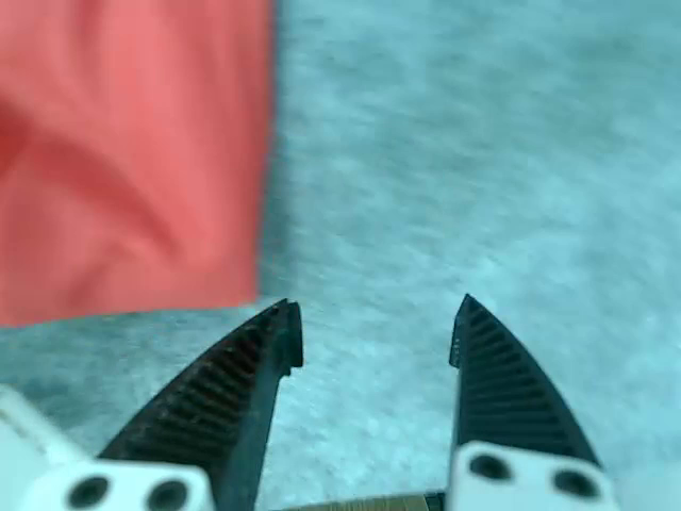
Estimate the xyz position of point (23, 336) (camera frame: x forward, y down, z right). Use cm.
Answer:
(17.8, 3.2, -11.5)

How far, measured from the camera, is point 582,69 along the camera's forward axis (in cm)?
16.0

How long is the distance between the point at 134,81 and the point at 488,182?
0.398 feet

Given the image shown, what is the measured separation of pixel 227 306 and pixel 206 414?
0.09 metres

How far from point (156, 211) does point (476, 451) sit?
12.9cm

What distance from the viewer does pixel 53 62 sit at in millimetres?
144

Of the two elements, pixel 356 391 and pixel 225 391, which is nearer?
pixel 225 391

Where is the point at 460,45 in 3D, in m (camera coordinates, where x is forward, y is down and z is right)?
(0.153, -0.064, 0.039)

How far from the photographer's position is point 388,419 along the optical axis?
21.0 cm

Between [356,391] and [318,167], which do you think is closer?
[318,167]

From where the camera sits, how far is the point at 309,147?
16.1 centimetres

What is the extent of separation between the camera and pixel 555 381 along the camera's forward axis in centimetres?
21.0

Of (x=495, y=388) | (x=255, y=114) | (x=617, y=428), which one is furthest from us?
(x=617, y=428)

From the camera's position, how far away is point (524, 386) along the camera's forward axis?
9.5 cm

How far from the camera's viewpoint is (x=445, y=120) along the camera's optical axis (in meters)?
0.16

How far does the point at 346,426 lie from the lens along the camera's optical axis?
0.21 metres

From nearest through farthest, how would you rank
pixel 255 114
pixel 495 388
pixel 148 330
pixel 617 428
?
1. pixel 495 388
2. pixel 255 114
3. pixel 148 330
4. pixel 617 428

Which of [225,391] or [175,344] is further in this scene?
[175,344]

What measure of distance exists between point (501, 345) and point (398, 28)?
100 millimetres

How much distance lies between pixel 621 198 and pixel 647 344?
0.231ft

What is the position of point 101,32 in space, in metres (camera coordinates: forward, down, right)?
(0.142, -0.064, -0.068)

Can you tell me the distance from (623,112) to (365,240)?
98mm

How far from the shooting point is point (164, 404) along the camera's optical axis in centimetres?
9.2
